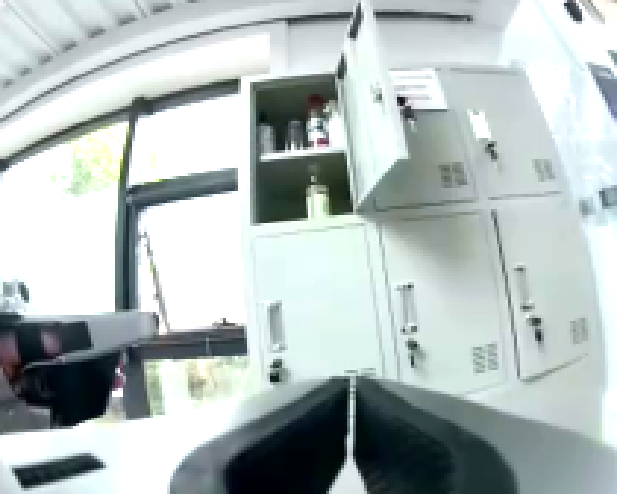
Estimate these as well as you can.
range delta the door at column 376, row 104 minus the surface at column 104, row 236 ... -1.12 m
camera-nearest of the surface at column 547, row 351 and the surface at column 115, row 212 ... the surface at column 547, row 351
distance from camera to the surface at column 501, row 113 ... 0.63 m
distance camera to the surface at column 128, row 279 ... 1.43 m
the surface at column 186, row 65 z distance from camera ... 1.44 m
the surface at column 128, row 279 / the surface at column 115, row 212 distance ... 0.39 m
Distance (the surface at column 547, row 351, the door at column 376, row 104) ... 0.69 m
